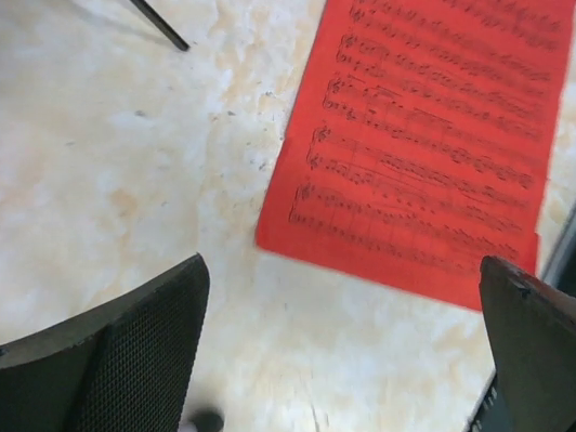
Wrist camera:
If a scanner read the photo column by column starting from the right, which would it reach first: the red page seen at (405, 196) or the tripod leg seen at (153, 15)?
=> the red page
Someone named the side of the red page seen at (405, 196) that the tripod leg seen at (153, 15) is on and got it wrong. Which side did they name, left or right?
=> right
